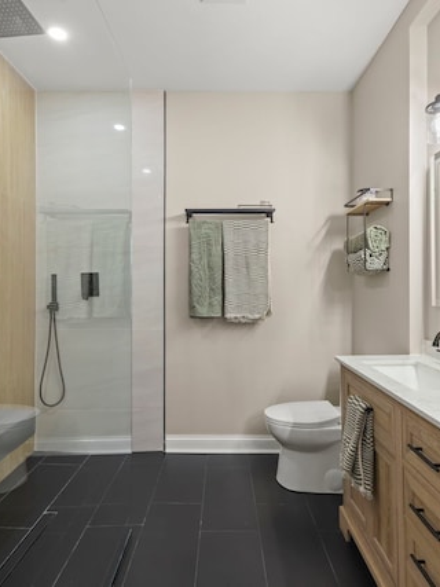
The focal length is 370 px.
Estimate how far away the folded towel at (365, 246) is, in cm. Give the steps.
Edges: (371, 224), (371, 272)
Real span ≈ 28.0 cm
Span in pixels = 272 − 224 = 48 px
Depth = focal length × real span / span in pixels = 370 × 28.0 / 48 = 215.8 cm
